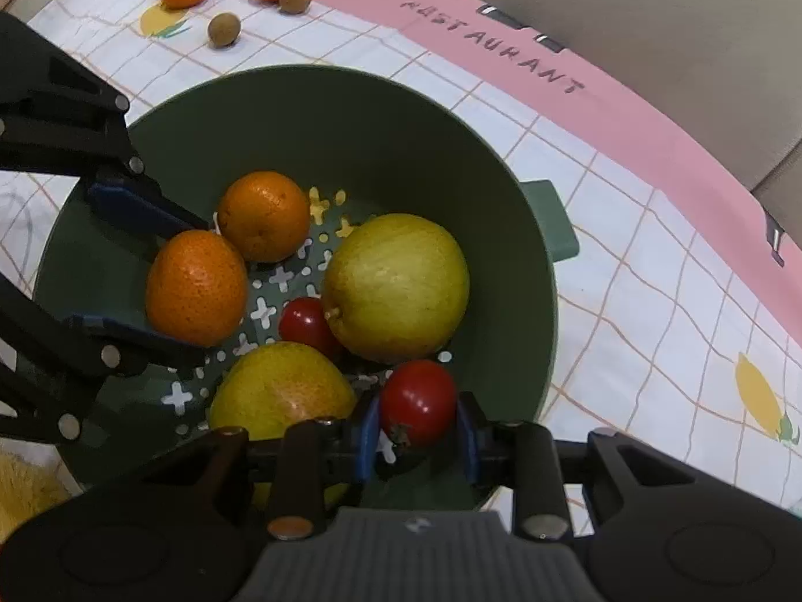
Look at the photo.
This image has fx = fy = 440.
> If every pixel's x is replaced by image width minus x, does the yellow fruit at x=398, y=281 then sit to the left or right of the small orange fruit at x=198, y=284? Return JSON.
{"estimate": "left"}
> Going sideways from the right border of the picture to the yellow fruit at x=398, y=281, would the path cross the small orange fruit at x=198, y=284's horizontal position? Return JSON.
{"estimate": "no"}
